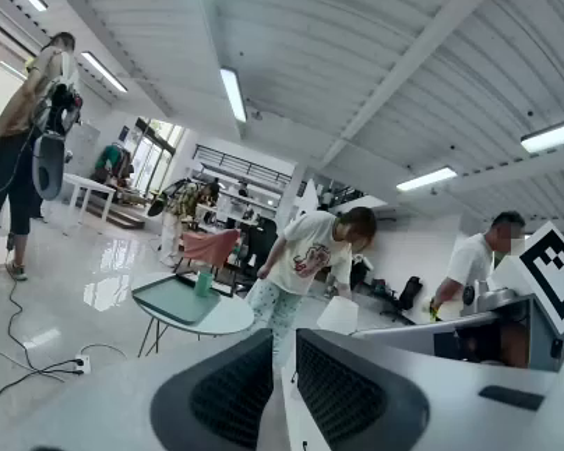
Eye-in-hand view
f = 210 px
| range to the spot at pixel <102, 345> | 947 millimetres. |
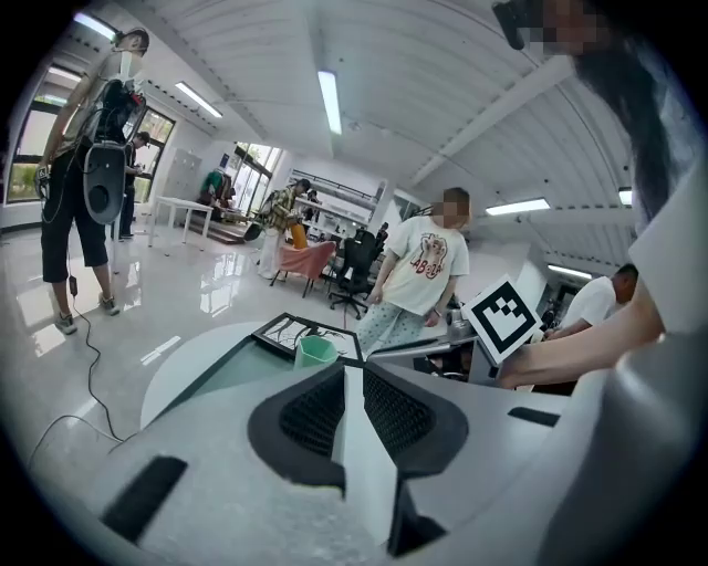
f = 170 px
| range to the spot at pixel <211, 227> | 3061 millimetres. |
